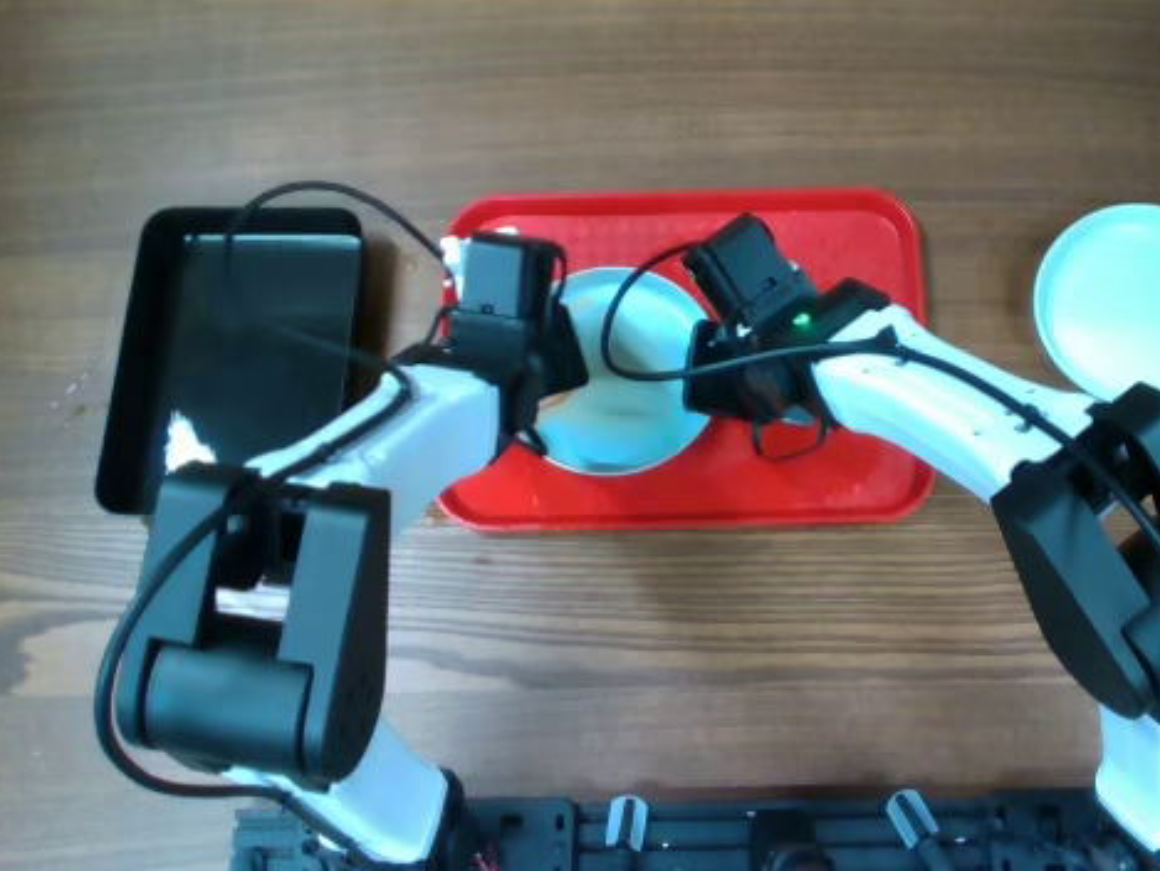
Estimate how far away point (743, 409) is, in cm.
83.0
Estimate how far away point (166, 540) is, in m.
0.465
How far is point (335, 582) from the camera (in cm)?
45.9
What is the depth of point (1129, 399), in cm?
49.8
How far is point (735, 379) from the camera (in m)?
0.803
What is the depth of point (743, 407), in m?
0.830
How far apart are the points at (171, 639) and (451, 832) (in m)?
0.285
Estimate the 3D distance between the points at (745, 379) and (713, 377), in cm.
4.7
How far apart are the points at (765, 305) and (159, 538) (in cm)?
37.7
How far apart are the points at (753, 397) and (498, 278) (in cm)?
19.7
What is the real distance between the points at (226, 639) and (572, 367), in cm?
41.7
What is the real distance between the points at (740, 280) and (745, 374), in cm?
9.3
